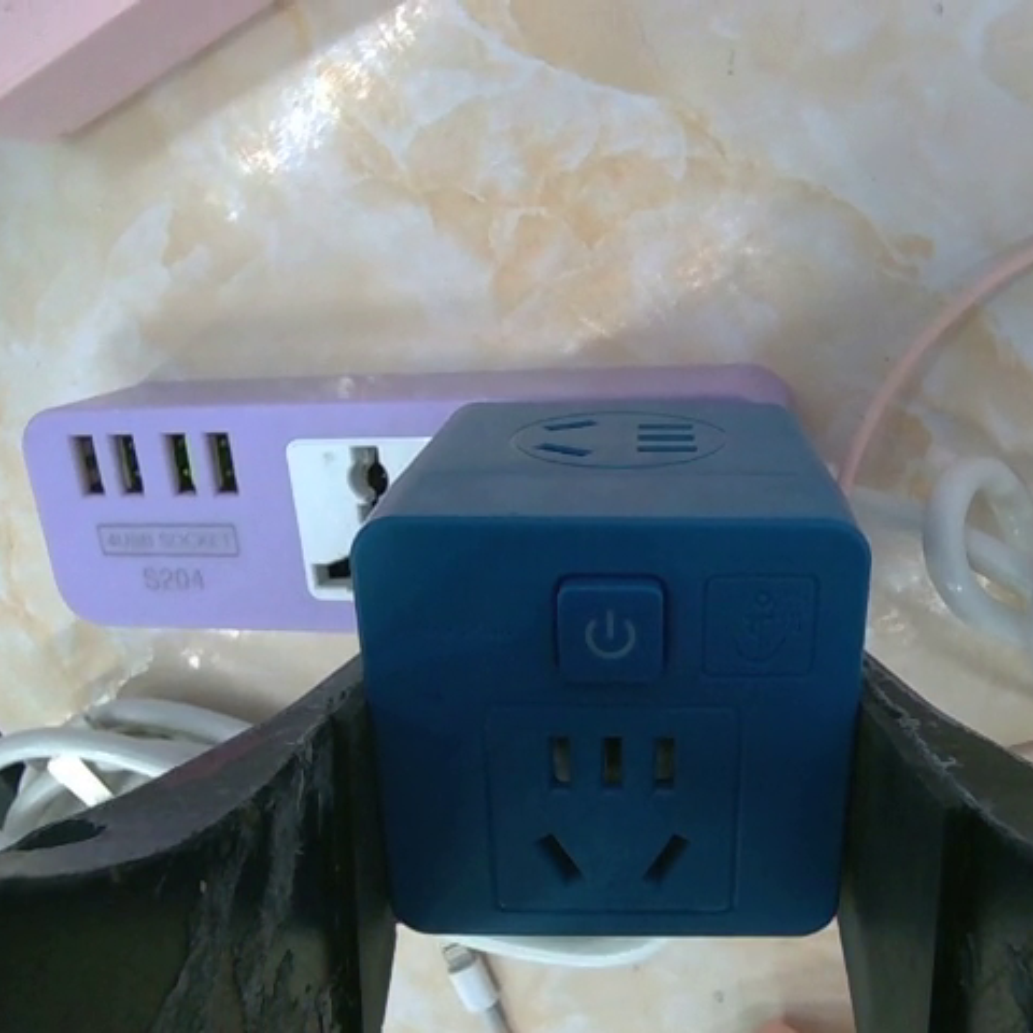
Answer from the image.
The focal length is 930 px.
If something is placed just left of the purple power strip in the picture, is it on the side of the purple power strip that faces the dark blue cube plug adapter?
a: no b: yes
a
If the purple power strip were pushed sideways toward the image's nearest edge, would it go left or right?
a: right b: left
b
